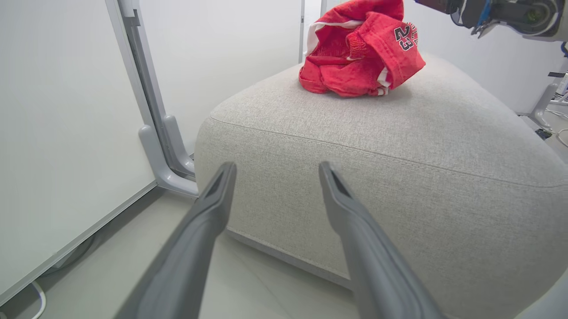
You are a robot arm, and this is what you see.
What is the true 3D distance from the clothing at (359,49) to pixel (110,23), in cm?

50 cm

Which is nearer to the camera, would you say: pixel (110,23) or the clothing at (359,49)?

the clothing at (359,49)

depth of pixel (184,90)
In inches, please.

26 in

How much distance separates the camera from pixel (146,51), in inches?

20 in

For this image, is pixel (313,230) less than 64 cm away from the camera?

yes

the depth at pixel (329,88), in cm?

36 cm

